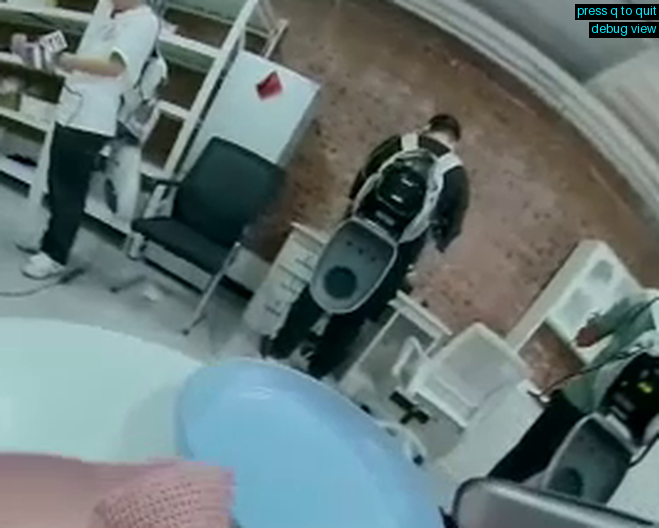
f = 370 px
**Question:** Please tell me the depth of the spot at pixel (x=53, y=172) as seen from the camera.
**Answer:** 4.8 ft

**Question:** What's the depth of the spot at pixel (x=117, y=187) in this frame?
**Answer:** 5.4 ft

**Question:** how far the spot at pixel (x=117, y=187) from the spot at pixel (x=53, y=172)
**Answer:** 1.0 ft

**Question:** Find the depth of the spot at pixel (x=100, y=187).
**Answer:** 9.2 ft

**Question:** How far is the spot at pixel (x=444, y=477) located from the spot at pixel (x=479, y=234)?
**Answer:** 5.4 ft

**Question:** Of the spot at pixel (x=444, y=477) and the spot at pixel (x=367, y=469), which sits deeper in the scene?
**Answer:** the spot at pixel (x=444, y=477)

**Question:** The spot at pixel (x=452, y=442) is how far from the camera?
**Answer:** 7.7 ft

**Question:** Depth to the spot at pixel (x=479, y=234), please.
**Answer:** 9.4 ft

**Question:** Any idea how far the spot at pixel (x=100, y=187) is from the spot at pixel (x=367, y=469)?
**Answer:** 10.5 ft

